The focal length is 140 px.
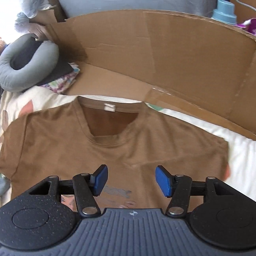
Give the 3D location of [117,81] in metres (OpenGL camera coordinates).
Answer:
(-0.037, 0.161, -0.492)

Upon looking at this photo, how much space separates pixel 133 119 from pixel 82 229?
1.072 ft

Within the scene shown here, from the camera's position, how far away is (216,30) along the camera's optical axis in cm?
17.6

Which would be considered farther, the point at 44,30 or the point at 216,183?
the point at 44,30

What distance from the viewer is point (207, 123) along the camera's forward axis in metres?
0.32

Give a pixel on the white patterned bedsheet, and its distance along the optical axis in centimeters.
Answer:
(254, 169), 23.1 centimeters

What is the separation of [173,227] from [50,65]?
59.6 centimetres

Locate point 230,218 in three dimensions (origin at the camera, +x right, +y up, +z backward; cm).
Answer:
(4.8, -4.1, -4.7)

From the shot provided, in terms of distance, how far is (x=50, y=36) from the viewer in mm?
483

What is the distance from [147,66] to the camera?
391 millimetres

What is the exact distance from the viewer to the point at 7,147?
0.43 m

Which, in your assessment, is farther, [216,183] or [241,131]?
[241,131]

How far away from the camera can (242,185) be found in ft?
0.75

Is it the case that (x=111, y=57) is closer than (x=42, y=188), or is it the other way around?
(x=42, y=188)

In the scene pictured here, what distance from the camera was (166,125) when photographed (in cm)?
33.0

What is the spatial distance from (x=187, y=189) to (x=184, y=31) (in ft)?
0.90

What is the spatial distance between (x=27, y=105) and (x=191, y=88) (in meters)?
0.53

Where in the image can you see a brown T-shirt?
(116,145)

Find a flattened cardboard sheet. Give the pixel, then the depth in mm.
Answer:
(175,58), 301 mm

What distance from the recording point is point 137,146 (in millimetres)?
330
